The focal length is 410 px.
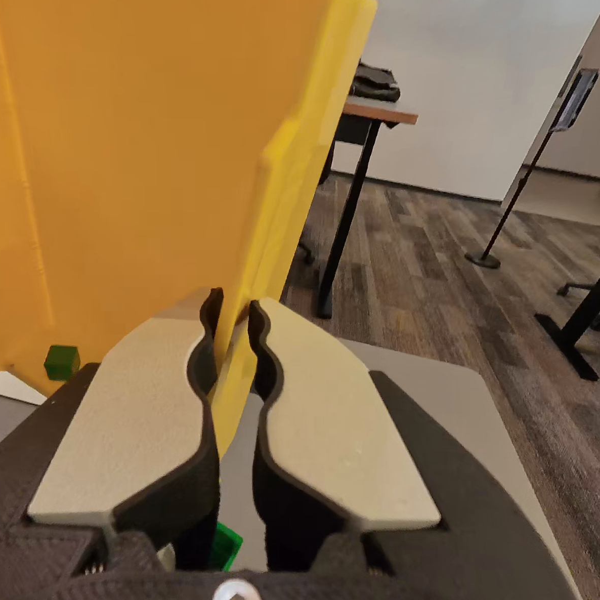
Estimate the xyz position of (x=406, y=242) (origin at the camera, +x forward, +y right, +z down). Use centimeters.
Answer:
(337.1, 78.4, -43.2)

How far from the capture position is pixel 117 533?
0.183ft

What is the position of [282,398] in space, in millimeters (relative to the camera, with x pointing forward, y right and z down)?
(84, -4, 21)

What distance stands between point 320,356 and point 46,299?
0.250 m

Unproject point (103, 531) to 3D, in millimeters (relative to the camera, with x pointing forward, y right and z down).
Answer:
(55, -30, 35)

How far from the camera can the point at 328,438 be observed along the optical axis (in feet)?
0.251

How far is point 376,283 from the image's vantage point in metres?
2.610

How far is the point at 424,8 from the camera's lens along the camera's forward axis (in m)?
3.969

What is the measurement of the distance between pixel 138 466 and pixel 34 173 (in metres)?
0.229

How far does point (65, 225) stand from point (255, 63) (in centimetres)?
15.2

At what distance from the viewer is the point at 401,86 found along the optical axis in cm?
428.1

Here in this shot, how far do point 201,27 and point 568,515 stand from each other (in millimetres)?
1734

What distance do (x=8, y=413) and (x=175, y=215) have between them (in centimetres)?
41.0

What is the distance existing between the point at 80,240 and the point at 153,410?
19.6 centimetres

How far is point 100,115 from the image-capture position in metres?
0.191

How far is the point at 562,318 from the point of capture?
107.12 inches

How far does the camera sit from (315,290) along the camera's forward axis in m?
2.359

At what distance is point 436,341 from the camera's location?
7.111 feet
